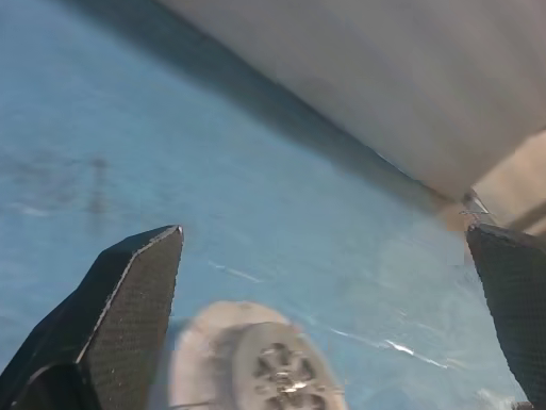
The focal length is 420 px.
1. Estimate depth: the surface at [16, 219]. Use mm. Digits only.
203
2. What is the distance between the camera and the surface at [154, 357] in mm? Digits only.
88
3. camera to the surface at [498, 150] distance pls
Use mm. Digits only.
845
4. Tell me the distance from the viewpoint to the surface at [145, 355]. Use mm. Digits only.
82
5. which of the surface at [531, 128] and the surface at [116, 318] does the camera see from farther away
surface at [531, 128]
6. In this image, is the surface at [70, 162] over 100 mm away from the camera?
yes
